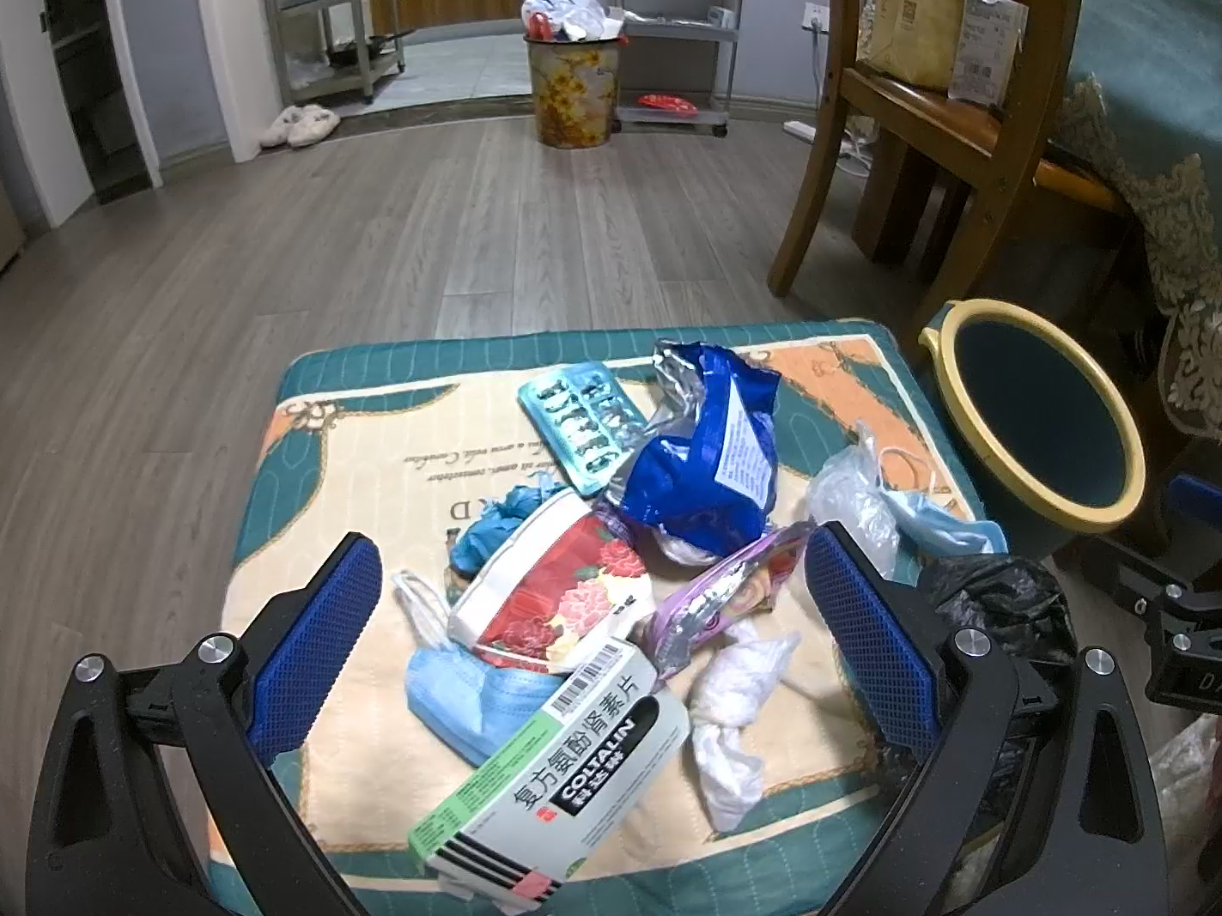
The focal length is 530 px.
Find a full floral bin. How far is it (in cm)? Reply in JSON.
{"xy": [574, 78], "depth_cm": 110.9}
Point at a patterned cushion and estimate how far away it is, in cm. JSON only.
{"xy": [338, 421], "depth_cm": 34.9}
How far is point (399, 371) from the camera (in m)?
0.380
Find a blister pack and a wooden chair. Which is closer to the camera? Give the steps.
Blister pack: at (583, 426), depth ~ 34.5 cm
Wooden chair: at (921, 124), depth ~ 44.6 cm
Depths: 34.5 < 44.6
Closer to the camera: blister pack
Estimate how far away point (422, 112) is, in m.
1.525
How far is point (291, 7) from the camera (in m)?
1.331
